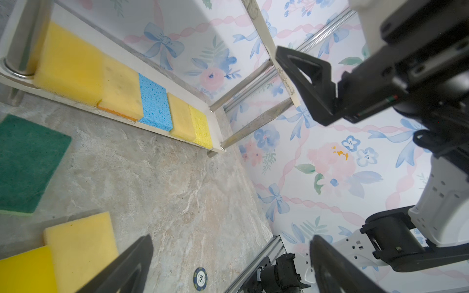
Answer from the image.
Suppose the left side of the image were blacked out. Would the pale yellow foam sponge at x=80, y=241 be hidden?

yes

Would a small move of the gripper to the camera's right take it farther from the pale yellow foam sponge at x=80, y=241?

yes

